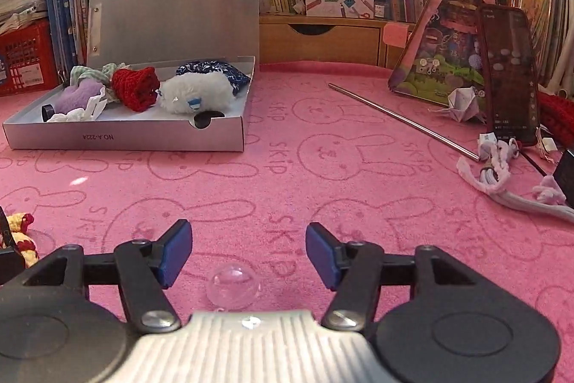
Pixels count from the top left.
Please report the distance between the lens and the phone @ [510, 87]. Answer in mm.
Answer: 265 mm
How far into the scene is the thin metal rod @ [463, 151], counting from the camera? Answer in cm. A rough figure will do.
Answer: 27 cm
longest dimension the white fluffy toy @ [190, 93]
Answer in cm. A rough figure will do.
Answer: 9 cm
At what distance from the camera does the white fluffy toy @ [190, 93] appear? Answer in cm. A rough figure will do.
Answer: 34 cm
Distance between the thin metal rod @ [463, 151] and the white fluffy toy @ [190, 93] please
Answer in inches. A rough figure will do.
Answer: 12 in
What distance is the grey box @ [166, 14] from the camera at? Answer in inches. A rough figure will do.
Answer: 19 in
